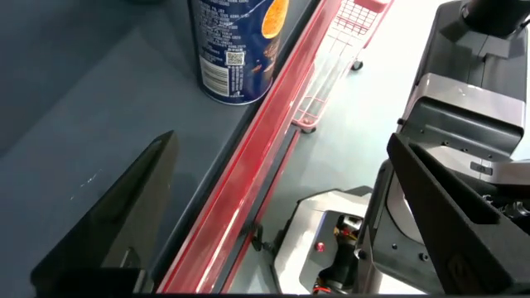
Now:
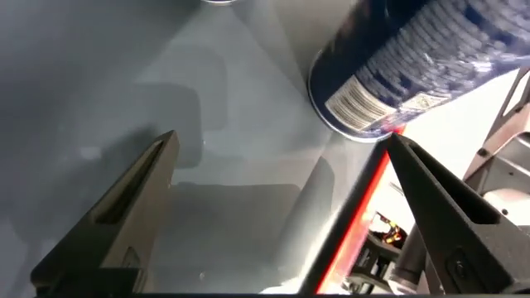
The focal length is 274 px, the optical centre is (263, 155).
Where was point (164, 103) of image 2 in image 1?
[113, 78]
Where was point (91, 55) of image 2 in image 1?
[66, 57]
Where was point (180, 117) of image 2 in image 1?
[124, 85]
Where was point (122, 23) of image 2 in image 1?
[86, 38]
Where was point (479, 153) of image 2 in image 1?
[399, 122]
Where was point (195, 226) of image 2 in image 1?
[133, 145]
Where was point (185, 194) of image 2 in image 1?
[127, 128]
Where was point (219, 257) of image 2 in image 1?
hidden
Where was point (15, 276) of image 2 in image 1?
[14, 181]
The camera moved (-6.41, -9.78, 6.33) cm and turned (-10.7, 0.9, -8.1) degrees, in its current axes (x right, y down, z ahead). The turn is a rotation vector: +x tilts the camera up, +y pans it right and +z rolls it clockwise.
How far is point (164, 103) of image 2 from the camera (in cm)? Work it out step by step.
Match in image 1: (113, 78)
Lens distortion: small
Without the rotation = (113, 78) rotated by (10.7, -0.9, 8.1) degrees = (112, -5)
Disparity in y = -5 − 103 = -108 px
Pixels from centre = -5 − 155 = -160 px
Depth = (focal length × move down − pixels from centre × move ahead) ÷ disparity = (274 × (-9.78) − (-160) × 6.33) ÷ (-108) = (-2679.72 − (-1012.8)) ÷ (-108) = -1666.92 ÷ (-108) = 15.4 cm
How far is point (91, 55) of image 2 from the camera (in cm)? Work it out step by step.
Match in image 1: (66, 57)
Lens distortion: small
Without the rotation = (66, 57) rotated by (10.7, -0.9, 8.1) degrees = (60, -39)
Disparity in y = -39 − 55 = -94 px
Pixels from centre = -39 − 155 = -194 px
Depth = (focal length × move down − pixels from centre × move ahead) ÷ disparity = (274 × (-9.78) − (-194) × 6.33) ÷ (-94) = (-2679.72 − (-1228.02)) ÷ (-94) = -1451.7 ÷ (-94) = 15.4 cm
